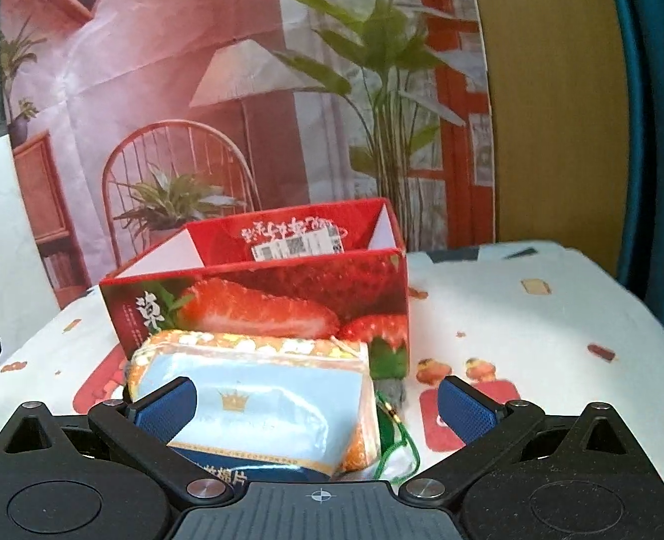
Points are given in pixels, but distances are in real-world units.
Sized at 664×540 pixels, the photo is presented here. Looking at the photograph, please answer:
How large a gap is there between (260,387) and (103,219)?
897 mm

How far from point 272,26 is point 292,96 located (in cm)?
17.4

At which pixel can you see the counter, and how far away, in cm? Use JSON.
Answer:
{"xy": [559, 321], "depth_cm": 42.5}

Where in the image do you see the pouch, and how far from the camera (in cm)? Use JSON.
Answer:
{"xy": [259, 397], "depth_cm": 25.4}

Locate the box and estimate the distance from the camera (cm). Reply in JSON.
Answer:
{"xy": [254, 301], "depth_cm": 35.2}

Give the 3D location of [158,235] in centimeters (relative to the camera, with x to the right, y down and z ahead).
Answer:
(-45.8, -9.5, 91.0)

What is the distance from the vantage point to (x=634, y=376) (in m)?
0.299

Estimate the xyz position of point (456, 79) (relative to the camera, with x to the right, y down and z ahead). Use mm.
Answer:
(270, -415, 700)

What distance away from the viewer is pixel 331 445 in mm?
222

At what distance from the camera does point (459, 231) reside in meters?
0.835

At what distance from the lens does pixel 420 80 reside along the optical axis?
0.711 m

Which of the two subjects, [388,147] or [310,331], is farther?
[388,147]

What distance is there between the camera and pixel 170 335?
337 millimetres

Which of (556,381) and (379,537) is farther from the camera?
(556,381)

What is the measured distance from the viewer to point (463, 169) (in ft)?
2.553

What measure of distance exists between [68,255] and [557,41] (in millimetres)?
1440

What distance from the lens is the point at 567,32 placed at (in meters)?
0.571

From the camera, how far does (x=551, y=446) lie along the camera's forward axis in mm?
77

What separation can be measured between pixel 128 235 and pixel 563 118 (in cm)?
112.5

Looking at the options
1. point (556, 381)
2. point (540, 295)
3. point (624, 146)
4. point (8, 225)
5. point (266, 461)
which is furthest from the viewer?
point (8, 225)
